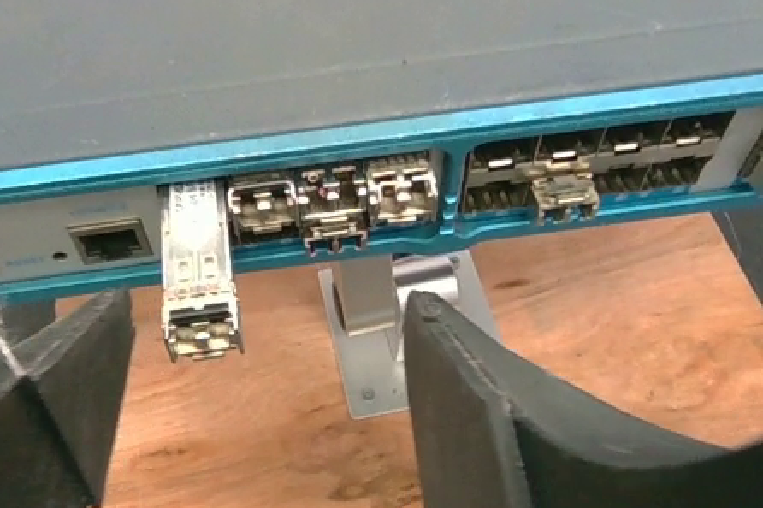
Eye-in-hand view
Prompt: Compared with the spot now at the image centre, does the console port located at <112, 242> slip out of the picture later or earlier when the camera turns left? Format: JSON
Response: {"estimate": "later"}

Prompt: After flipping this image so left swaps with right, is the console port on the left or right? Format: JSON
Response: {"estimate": "right"}

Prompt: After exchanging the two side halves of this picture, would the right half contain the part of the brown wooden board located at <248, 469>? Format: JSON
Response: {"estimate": "yes"}

